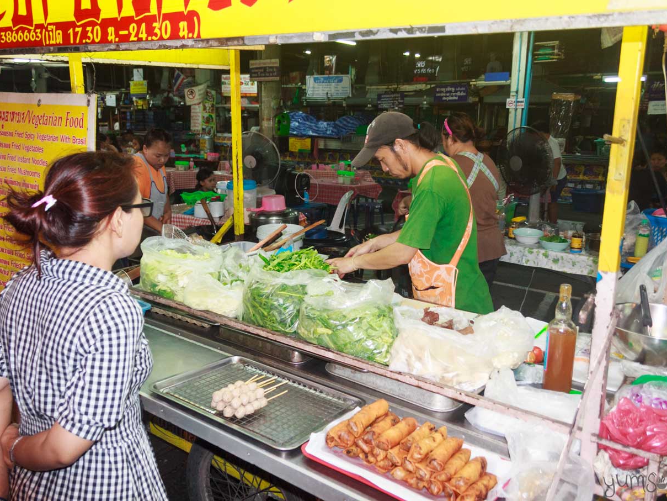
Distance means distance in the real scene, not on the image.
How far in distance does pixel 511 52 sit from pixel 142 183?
13138 millimetres

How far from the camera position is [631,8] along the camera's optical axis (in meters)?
1.34

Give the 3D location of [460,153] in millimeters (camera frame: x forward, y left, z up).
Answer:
(4577, -1088, 828)

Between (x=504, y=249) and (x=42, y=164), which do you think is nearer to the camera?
(x=42, y=164)

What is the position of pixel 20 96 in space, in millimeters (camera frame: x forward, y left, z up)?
(3465, 2005, 987)

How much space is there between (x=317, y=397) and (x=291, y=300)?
0.44 metres

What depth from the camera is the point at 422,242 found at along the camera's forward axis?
276cm

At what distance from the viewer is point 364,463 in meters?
1.79

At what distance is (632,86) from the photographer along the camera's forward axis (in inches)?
57.0

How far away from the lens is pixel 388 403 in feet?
6.86

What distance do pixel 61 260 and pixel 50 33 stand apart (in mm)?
1890

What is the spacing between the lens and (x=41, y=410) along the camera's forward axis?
5.05 ft

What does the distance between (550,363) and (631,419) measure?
12.7 inches

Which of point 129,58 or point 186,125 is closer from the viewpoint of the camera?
point 129,58

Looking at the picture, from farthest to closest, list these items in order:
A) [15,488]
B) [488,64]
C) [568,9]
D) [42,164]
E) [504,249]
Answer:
[488,64]
[504,249]
[42,164]
[15,488]
[568,9]

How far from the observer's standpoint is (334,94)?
1487 cm

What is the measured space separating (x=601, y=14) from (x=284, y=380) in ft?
5.85

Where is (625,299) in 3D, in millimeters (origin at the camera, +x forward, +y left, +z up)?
(3093, -1687, -284)

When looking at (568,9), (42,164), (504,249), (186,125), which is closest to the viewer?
(568,9)

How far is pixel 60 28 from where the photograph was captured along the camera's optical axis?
2788 mm

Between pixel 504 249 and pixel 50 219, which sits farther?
pixel 504 249

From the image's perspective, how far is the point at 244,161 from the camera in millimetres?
6381

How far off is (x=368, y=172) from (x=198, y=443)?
29.5 feet
